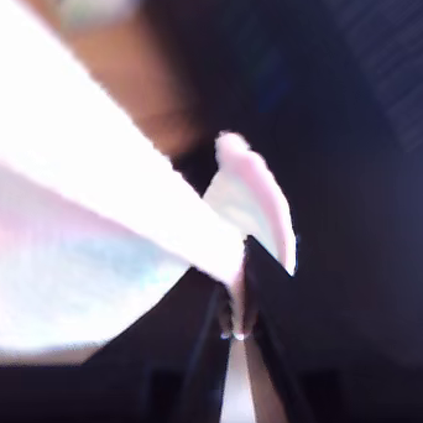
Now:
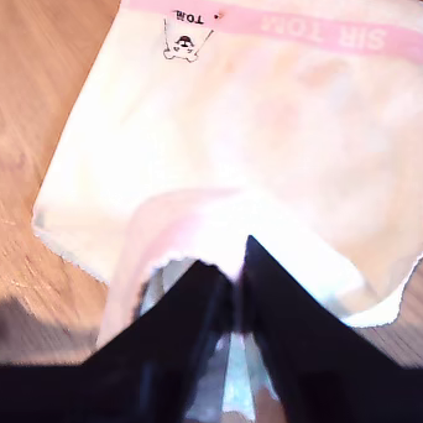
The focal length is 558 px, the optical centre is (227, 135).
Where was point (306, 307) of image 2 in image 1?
on the gripper
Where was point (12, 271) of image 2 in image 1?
out of view
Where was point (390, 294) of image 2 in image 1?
out of view
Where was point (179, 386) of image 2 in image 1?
on the gripper
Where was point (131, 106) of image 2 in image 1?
out of view
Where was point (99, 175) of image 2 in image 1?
out of view
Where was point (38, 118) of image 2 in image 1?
out of view
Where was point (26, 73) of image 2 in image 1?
out of view
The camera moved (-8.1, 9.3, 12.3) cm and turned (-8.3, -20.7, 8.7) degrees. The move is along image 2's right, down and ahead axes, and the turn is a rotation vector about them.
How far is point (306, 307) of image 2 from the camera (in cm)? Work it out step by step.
In image 1: it moves with the camera, so can't triangulate
Depth ≈ 9.4 cm
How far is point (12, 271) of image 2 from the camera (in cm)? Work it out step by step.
In image 1: out of view, so can't triangulate
Depth ≈ 32.4 cm
